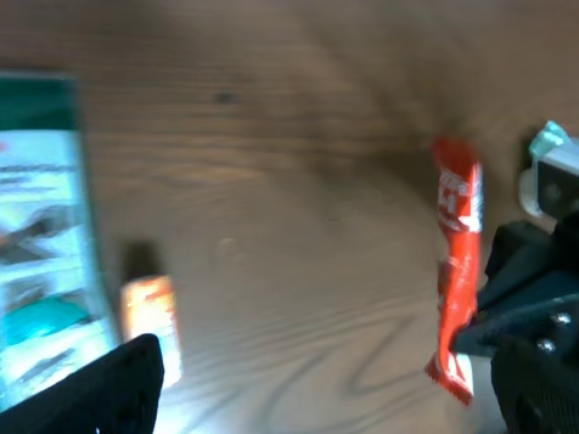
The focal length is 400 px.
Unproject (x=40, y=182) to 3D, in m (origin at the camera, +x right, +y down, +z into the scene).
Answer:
(-0.163, -0.022, 0.274)

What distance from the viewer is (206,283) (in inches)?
13.72

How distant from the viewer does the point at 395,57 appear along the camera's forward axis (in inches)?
18.28

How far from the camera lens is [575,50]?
634 mm

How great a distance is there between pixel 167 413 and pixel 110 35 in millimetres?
312

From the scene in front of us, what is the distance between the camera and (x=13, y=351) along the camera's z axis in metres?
0.253

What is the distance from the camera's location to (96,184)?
1.058 ft

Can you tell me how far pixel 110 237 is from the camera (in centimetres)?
32.3

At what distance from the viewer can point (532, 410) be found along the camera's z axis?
75 mm

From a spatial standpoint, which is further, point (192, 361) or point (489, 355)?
point (192, 361)

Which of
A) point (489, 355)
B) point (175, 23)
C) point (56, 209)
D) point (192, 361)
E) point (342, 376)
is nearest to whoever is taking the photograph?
point (489, 355)

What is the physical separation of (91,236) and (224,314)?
124 millimetres

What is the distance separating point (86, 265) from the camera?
28.4 centimetres

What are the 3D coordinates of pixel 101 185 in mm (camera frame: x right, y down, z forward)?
(-147, -25, 324)

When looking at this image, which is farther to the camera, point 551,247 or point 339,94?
point 339,94

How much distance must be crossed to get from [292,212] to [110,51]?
0.676ft

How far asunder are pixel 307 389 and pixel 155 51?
33.6 centimetres

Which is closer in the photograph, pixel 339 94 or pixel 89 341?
pixel 89 341

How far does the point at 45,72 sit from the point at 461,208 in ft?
1.048

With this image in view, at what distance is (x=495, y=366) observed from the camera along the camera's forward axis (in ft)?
0.299

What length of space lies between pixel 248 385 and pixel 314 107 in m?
0.277

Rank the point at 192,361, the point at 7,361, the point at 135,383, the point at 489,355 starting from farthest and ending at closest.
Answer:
the point at 192,361 > the point at 7,361 > the point at 489,355 > the point at 135,383

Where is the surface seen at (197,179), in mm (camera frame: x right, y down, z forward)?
(-79, -33, 355)
